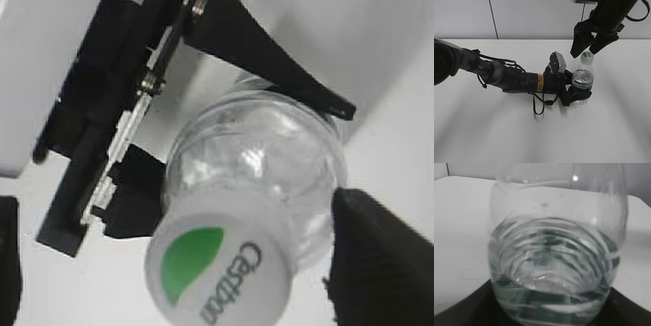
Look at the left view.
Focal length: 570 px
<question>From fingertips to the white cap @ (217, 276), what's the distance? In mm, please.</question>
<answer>around 12 mm</answer>
